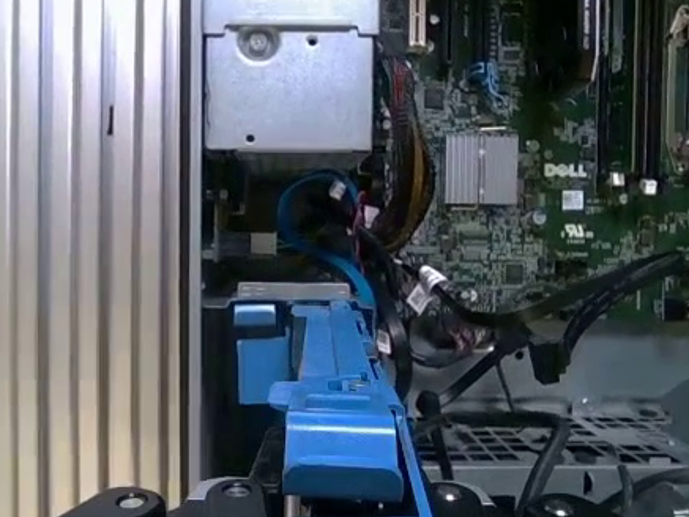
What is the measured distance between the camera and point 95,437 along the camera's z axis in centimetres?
38.5

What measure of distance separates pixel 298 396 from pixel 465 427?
10.20 inches

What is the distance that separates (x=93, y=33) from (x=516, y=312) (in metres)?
0.312

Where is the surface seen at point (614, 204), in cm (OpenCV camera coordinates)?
(16.4, -3.3, 39.8)

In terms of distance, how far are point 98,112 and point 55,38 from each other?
0.176 feet

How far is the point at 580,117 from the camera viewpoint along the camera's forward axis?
393 mm

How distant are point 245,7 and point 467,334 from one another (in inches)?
9.42

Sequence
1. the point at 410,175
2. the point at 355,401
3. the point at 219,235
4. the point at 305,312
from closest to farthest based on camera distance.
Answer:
1. the point at 355,401
2. the point at 305,312
3. the point at 219,235
4. the point at 410,175

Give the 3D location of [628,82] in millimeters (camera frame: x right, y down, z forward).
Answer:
(161, -100, 371)

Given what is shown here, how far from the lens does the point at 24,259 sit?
1.234ft

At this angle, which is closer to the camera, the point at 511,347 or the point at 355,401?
the point at 355,401

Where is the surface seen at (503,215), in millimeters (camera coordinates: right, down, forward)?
(96, -26, 391)

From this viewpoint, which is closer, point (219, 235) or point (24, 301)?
point (219, 235)

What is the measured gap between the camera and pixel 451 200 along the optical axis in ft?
1.250

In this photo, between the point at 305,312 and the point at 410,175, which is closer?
the point at 305,312

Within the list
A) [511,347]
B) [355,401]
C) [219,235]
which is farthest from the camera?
[511,347]

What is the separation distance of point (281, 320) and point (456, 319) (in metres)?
0.169

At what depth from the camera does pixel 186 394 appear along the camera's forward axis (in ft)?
0.744

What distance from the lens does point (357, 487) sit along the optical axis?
104 millimetres

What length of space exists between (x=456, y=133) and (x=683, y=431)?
0.209 m

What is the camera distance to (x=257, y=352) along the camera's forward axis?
0.242m

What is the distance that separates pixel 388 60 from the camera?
1.008 feet

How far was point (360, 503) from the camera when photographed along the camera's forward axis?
0.108m
